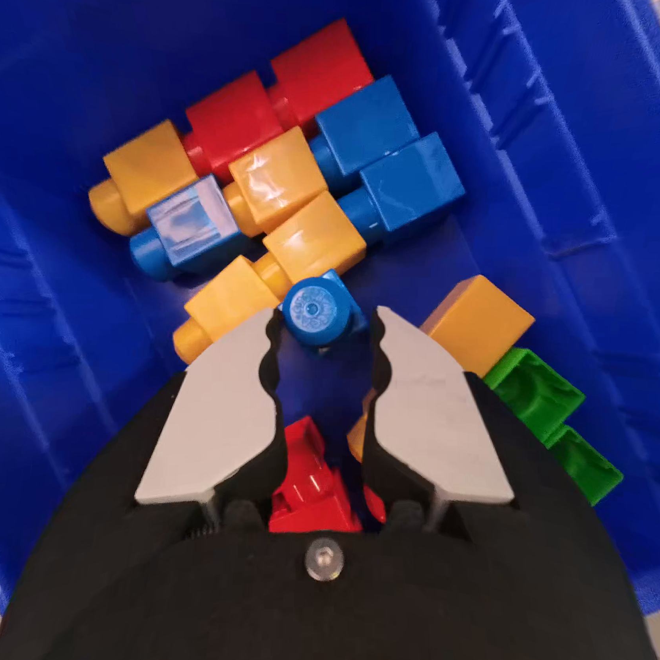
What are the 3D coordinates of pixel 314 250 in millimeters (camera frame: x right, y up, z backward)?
(-7, 36, -147)

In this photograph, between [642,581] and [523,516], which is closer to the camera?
[523,516]

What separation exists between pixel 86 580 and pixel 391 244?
164 mm

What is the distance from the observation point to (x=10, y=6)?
98mm

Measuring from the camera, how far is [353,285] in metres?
0.18

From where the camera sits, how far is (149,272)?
160mm

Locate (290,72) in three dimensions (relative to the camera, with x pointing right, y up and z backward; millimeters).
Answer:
(-18, 116, -146)

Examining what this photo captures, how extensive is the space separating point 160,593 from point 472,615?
4.4 cm

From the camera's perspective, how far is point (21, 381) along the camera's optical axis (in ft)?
0.37

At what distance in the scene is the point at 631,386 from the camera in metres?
0.11

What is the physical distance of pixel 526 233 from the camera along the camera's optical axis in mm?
129

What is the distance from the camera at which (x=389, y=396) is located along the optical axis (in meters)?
0.08

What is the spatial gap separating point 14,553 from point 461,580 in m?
0.12

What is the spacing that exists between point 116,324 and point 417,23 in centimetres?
19.3

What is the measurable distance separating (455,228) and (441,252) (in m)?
0.01

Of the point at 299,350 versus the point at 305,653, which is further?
the point at 299,350

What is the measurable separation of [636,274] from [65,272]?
0.733 feet

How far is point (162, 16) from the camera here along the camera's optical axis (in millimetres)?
116

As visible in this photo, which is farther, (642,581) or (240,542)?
(642,581)

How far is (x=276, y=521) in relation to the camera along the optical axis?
151 millimetres

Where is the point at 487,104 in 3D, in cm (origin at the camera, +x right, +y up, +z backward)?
(5.9, 8.4, -12.1)
